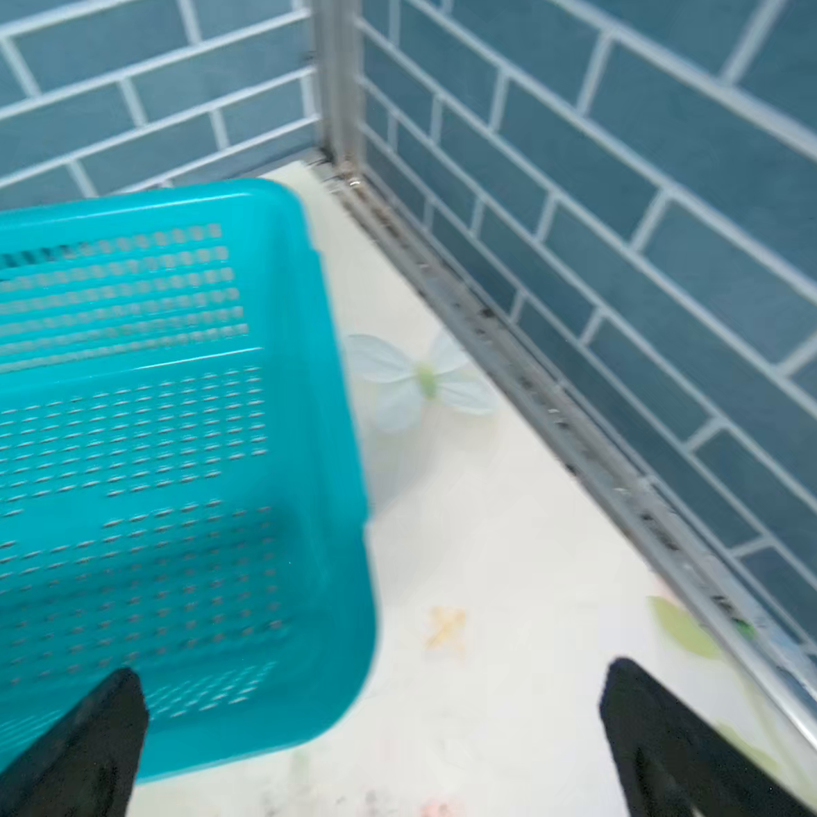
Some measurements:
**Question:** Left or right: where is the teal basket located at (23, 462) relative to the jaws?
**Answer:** left

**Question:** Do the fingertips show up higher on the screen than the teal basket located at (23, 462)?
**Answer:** no

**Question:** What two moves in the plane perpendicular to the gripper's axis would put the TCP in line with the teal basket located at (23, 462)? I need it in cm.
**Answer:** left 23.0; down 8.4

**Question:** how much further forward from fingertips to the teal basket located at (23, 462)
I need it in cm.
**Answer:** 20.7

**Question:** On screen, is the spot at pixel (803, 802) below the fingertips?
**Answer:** yes

